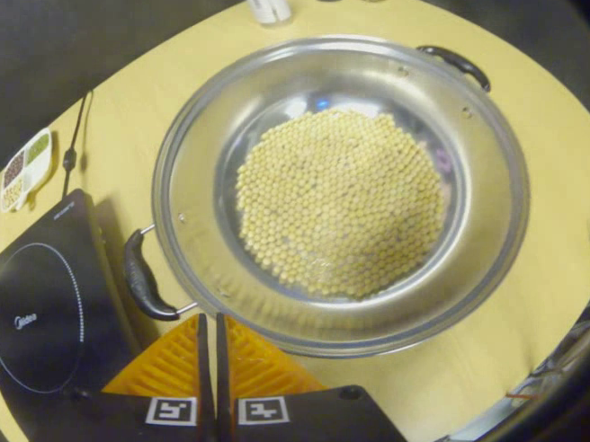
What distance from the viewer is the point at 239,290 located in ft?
0.66

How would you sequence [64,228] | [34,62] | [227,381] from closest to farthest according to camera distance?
[227,381] → [64,228] → [34,62]

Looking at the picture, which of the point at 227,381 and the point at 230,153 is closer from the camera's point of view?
the point at 227,381

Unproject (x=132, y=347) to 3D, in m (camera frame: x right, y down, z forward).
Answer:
(-0.108, 0.109, 0.166)

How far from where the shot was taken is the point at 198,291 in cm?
18.3

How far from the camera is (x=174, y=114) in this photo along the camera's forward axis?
1.044 ft

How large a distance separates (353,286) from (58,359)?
0.26m

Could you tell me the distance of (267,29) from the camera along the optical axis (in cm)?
36.1

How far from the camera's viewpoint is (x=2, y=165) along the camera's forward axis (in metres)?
0.35

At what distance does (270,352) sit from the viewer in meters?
0.11

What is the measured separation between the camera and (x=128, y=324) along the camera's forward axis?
0.18 meters

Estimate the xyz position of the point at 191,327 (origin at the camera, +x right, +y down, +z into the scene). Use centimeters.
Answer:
(-4.6, 5.9, 12.3)

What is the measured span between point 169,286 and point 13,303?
0.628 ft

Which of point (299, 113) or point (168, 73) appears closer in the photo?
point (299, 113)

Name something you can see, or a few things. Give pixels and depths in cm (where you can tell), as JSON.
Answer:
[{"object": "cooktop", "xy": [36, 317], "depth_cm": 17.8}, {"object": "pot", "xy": [477, 227]}]

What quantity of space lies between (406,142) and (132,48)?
49.0cm

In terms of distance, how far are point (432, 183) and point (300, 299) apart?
0.15 meters

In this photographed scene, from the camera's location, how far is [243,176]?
25.4cm
